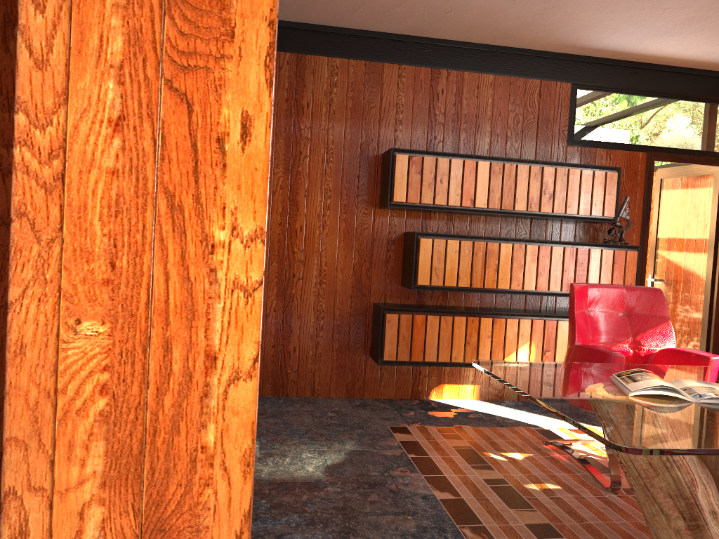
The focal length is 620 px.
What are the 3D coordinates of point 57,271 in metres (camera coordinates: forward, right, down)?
(0.84, -0.41, 0.00)

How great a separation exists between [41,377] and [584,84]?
4.57 m

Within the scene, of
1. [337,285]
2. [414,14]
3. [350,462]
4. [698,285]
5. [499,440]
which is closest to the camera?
[350,462]

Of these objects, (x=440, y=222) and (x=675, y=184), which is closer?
(x=440, y=222)

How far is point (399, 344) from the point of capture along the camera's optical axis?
415 centimetres

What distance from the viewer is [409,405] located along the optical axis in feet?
14.2

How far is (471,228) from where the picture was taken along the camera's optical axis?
14.8ft

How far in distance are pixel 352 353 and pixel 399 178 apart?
1280mm

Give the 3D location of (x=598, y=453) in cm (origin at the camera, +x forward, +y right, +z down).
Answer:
(350, 134, 104)

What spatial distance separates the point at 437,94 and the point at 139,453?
396 centimetres

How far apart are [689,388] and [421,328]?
81.2 inches

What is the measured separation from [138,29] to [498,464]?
9.57ft

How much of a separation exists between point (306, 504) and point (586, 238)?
3070mm

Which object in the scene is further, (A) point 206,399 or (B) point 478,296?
(B) point 478,296

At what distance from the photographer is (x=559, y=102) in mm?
4582

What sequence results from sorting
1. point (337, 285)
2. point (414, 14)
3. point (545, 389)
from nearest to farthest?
point (545, 389) < point (414, 14) < point (337, 285)

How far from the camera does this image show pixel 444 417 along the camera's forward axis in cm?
407

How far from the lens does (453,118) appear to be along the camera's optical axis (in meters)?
4.46

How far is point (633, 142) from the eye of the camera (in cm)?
472

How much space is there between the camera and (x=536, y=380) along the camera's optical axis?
7.65 ft

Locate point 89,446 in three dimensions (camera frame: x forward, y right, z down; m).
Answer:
(0.86, -0.37, 0.24)

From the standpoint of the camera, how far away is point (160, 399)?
872mm

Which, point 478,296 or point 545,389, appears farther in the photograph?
point 478,296
